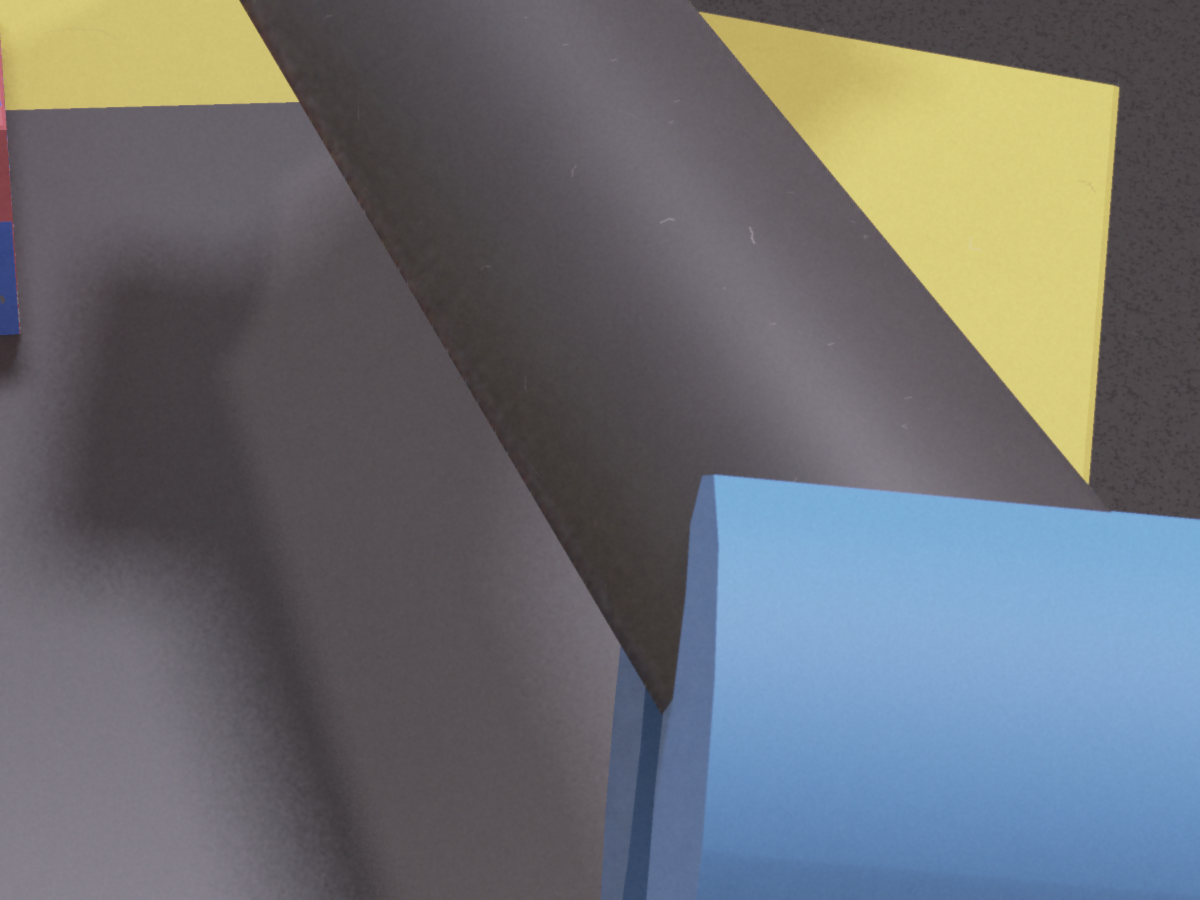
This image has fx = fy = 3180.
camera depth of the surface at [576, 595]	78.8 cm
larger camera distance the surface at [6, 74] or the surface at [635, 235]	The surface at [6, 74]
deeper object, the surface at [355, 219] vs the surface at [677, 548]	The surface at [355, 219]
depth of the surface at [125, 745]	74.7 cm
